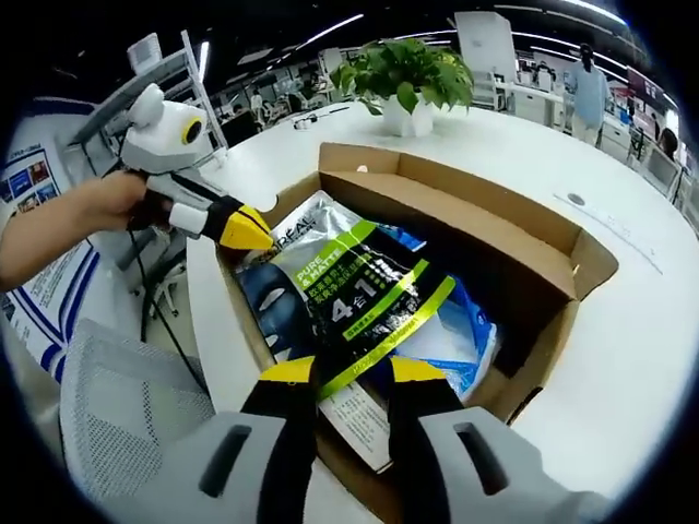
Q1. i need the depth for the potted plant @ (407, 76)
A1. 40.1 cm

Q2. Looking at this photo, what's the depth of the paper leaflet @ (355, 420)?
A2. 10.2 cm

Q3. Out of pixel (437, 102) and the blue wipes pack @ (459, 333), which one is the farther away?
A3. pixel (437, 102)

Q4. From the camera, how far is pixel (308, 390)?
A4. 7.6 cm

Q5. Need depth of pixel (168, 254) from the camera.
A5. 165.5 cm

